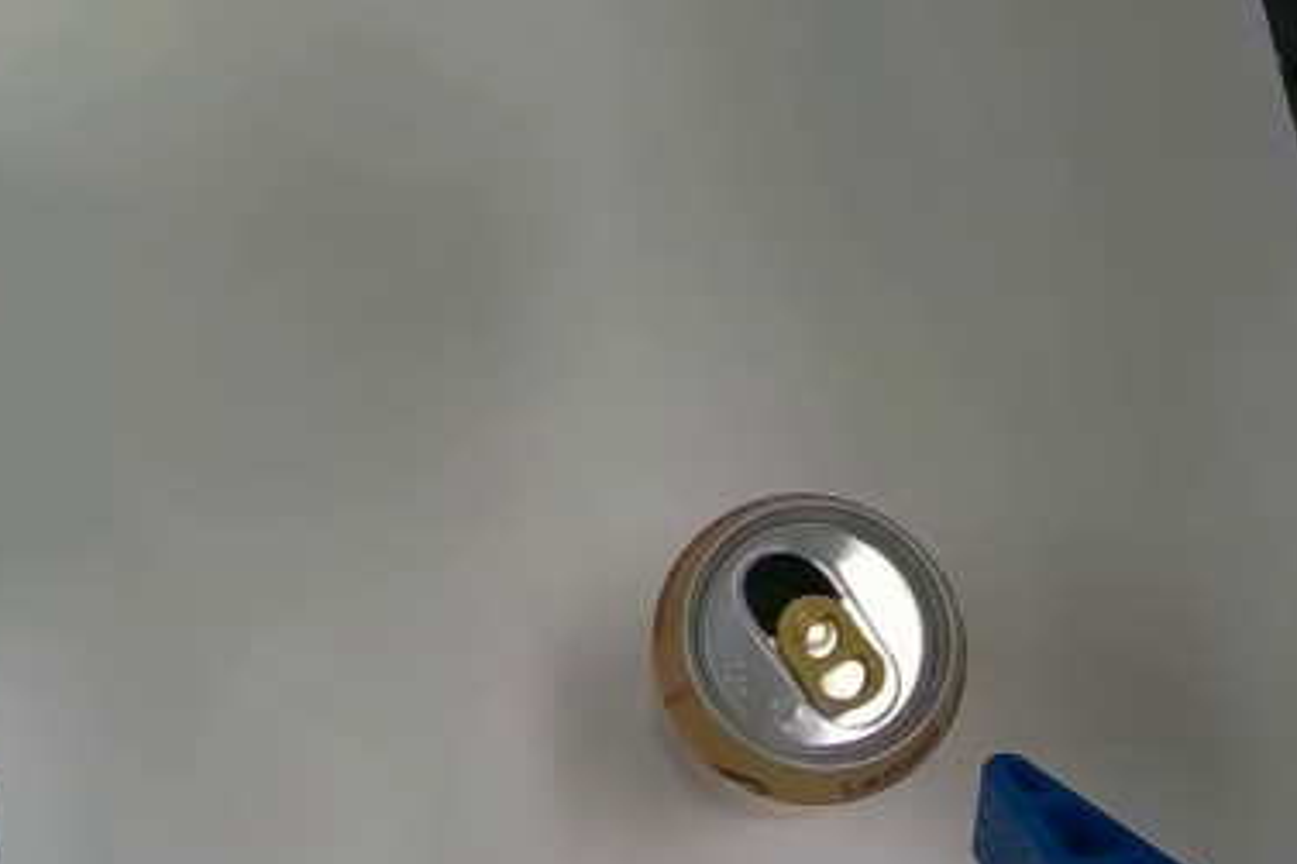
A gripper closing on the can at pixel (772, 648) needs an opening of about 0.063 metres.
